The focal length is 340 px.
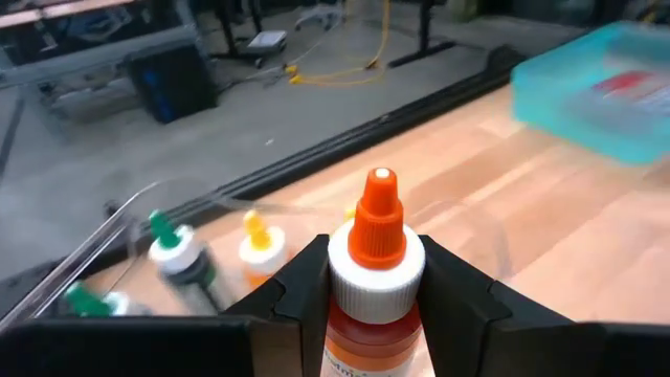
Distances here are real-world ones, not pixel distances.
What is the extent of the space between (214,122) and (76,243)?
1.17 meters

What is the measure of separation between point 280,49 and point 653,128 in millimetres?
3467

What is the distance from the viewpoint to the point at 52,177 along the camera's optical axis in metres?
2.12

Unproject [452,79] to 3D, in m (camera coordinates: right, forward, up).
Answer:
(0.865, 2.549, 0.853)

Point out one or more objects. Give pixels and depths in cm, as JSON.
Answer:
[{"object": "white collar", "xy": [378, 293], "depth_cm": 8.4}, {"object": "small sauce bottle", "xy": [378, 236], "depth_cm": 8.2}]

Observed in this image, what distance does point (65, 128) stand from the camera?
103.32 inches

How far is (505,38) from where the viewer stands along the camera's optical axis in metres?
3.05

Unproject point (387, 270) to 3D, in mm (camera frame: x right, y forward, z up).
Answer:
(13, 86, -20)

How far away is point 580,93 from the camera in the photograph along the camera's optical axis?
38.1cm

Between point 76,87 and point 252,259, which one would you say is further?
point 76,87

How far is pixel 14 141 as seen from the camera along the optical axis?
8.358ft

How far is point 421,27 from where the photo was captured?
286.7 centimetres

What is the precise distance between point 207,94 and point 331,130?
43.64 inches

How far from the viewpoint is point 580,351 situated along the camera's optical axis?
0.130ft

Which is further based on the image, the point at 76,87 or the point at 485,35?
the point at 485,35

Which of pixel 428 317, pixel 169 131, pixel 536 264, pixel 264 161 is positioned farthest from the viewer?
pixel 169 131

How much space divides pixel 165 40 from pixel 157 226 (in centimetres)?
263.6

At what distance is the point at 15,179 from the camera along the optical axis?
7.037 ft
